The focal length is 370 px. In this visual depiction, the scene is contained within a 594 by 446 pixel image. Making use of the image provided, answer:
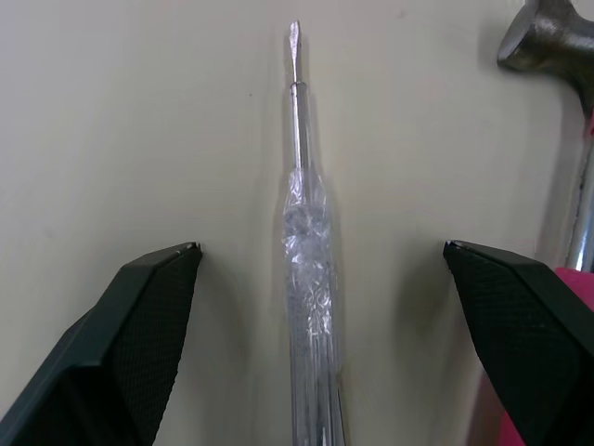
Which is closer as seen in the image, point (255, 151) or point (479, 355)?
point (479, 355)

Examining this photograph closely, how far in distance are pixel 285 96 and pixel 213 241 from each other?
0.048 meters

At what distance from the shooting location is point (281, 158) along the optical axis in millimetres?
106

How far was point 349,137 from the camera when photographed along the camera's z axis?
10.6 centimetres

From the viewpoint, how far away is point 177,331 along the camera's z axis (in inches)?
3.25

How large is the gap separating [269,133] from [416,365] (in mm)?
76

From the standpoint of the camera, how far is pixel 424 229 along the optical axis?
0.102 m

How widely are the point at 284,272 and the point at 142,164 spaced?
0.171ft

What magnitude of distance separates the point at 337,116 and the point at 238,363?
0.245 feet

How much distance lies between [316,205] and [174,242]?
0.136ft

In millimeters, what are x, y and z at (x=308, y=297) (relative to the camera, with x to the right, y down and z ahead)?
(3, 20, 96)

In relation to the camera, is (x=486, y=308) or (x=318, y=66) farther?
(x=318, y=66)

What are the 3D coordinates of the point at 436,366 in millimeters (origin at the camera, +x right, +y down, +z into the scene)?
(37, 38, 96)

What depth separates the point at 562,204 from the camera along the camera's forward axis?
4.06 inches

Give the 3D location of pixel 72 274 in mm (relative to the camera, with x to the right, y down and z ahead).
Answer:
(-63, 14, 102)

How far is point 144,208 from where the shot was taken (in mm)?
104

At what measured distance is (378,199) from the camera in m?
0.103

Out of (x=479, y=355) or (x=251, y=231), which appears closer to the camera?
(x=479, y=355)

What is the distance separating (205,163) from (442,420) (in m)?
0.095

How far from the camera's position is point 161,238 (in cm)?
10.4

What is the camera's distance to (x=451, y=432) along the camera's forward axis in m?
0.094
